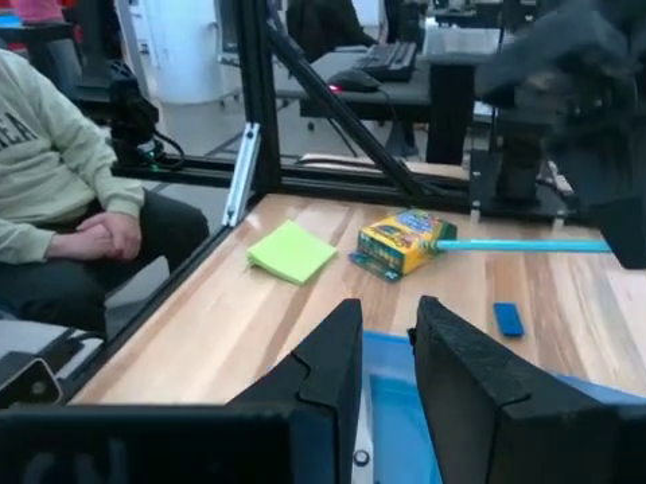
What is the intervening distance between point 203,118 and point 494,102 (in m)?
3.753

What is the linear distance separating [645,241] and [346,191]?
1.519 feet

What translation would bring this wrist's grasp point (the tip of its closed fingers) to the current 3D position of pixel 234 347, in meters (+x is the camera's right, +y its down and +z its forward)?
(-0.095, 0.076, 0.289)

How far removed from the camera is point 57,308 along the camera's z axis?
38.88 inches

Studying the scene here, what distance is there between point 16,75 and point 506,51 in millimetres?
1234

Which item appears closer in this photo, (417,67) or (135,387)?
(135,387)

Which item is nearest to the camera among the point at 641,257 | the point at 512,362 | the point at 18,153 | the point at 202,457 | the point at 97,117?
the point at 202,457

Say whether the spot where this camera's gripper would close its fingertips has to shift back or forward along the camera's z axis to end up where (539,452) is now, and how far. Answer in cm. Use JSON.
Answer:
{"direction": "back", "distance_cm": 5.6}

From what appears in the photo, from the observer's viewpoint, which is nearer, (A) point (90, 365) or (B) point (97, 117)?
(A) point (90, 365)

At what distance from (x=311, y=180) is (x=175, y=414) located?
64.9 centimetres

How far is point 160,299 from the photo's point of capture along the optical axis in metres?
0.460

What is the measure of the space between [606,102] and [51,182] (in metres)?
1.230

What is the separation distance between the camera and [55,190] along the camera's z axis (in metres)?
1.129

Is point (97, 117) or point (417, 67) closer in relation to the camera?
point (97, 117)

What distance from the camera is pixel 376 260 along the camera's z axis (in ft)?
1.633

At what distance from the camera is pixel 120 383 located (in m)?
0.366

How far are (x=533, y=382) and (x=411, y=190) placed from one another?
0.574 m

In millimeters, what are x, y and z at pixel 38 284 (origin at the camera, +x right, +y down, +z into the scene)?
(-619, 93, 977)

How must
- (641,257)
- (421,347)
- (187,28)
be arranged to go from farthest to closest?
(187,28), (641,257), (421,347)

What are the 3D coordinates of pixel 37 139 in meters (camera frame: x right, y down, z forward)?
(-0.700, -0.253, 1.103)

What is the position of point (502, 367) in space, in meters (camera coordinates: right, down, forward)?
(0.029, 0.020, 0.068)

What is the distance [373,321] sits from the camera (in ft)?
1.377

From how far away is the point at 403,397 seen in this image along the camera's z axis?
13.39 inches

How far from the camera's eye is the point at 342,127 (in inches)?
23.85

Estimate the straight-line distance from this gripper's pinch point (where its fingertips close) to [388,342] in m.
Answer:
0.249

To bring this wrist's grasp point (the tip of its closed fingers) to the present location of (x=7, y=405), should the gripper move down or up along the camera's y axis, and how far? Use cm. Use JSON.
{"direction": "down", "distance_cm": 9.1}

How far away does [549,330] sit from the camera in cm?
39.8
